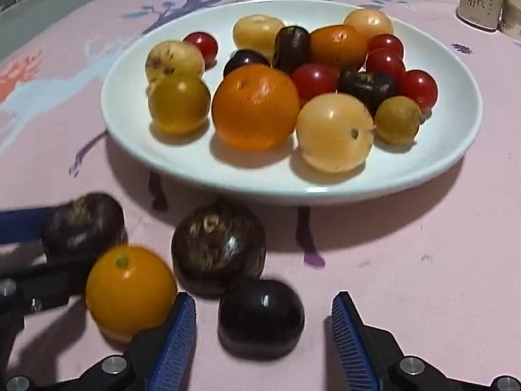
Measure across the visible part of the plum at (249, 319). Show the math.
Real span ≈ 3.2 cm
Edges: (218, 319), (304, 321)
Span in pixels = √((304 - 218)² + (321 - 319)²) = 86 px
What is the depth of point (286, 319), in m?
0.12
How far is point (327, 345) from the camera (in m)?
0.13
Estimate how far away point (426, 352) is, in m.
0.12
